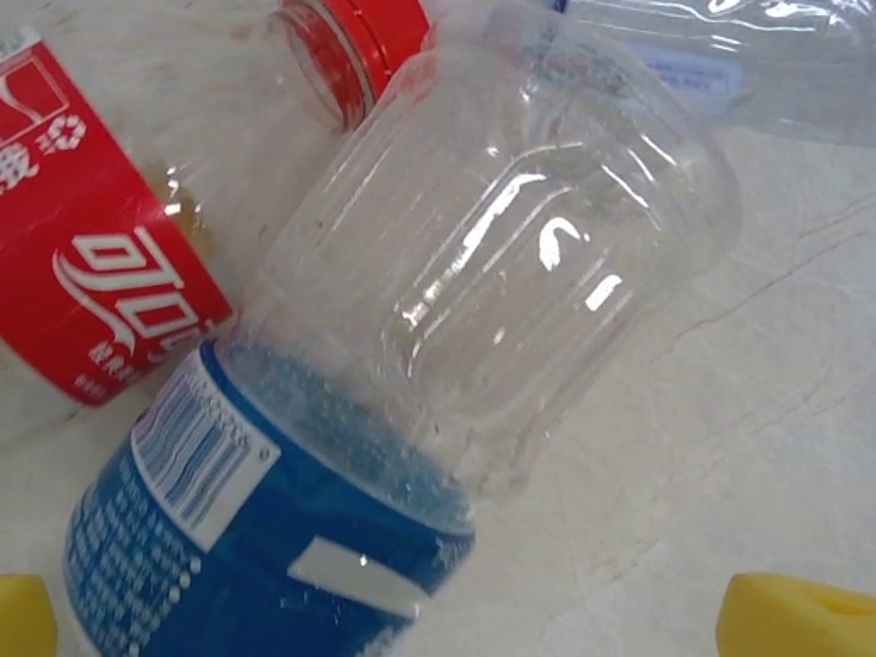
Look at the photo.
If the blue-labelled plastic bottle located at (272,527) were knocked straight sideways toward the farther of the photo's left and right edges, which edge would it head for, right or left?
Answer: Right.
Scanning upward from the bottom edge of the image, which of the blue-labelled plastic bottle located at (272,527) or the red cap located at (357,9) do you hit last?
Answer: The red cap.
A caption banner slides in from one edge of the photo. From which edge, top or bottom, must it come to cover the blue-labelled plastic bottle located at (272,527) before the red cap located at (357,9)?
Answer: Bottom.
